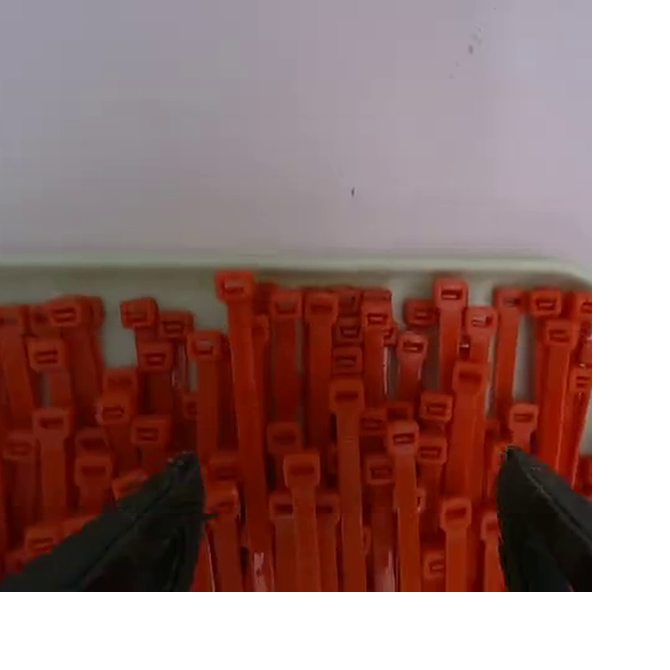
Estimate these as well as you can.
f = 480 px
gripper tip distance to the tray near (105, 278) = 4 in.
